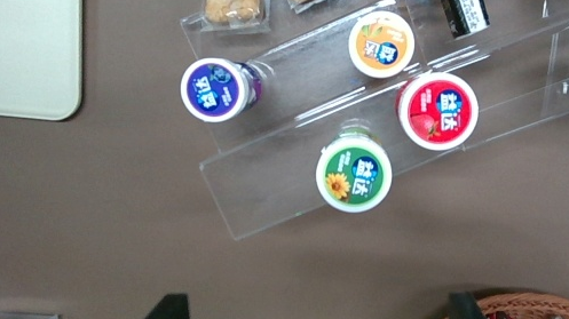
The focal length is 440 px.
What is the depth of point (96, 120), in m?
0.553
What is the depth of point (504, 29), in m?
0.521
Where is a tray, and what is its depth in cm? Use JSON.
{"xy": [25, 8], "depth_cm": 53.5}
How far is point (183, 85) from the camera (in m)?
0.372
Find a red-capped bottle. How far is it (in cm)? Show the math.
Location: (437, 111)
Edge pixels: (397, 111), (477, 111)
Apparent size = 477 - 397 = 80 px
Physical size ~ 5.6 cm
Depth = focal length * physical size / apparent size = 440 * 5.6 / 80 = 30.8 cm
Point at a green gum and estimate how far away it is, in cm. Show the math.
Location: (354, 175)
Edge pixels: (326, 202), (381, 147)
Apparent size = sqrt((381 - 326)**2 + (202 - 147)**2) = 78 px
Physical size ~ 5.7 cm
Depth = focal length * physical size / apparent size = 440 * 5.7 / 78 = 32.2 cm
